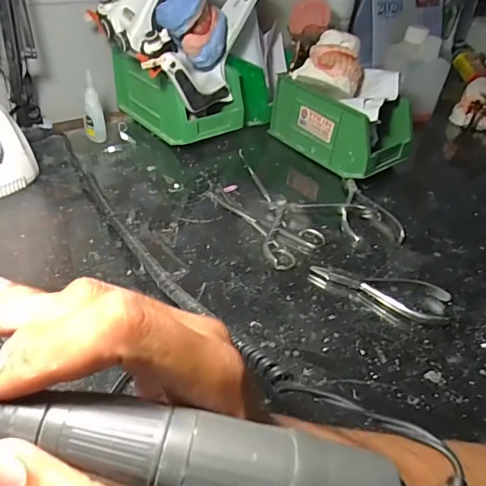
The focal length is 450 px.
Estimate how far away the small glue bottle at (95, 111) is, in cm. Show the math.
Edge pixels: (87, 70), (97, 143)
Actual size parallel to the image plane ≈ 9.2 cm
Size in the image = √((97 - 87)² + (143 - 70)²) = 74 px
Depth = focal length · actual size / size in the image = 450 · 9.2 / 74 = 55.9 cm
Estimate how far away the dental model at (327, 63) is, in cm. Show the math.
Edge pixels: (291, 71), (356, 92)
Actual size parallel to the image plane ≈ 8.5 cm
Size in the image = √((356 - 291)² + (92 - 71)²) = 68 px
Depth = focal length · actual size / size in the image = 450 · 8.5 / 68 = 56.2 cm
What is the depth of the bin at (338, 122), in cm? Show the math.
Edge pixels: (270, 117), (411, 146)
Actual size parallel to the image plane ≈ 19.4 cm
Size in the image = √((411 - 270)² + (146 - 117)²) = 144 px
Depth = focal length · actual size / size in the image = 450 · 19.4 / 144 = 60.6 cm
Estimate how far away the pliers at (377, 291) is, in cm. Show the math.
Edge pixels: (307, 277), (451, 298)
Actual size parallel to the image plane ≈ 13.5 cm
Size in the image = √((451 - 307)² + (298 - 277)²) = 146 px
Depth = focal length · actual size / size in the image = 450 · 13.5 / 146 = 41.6 cm
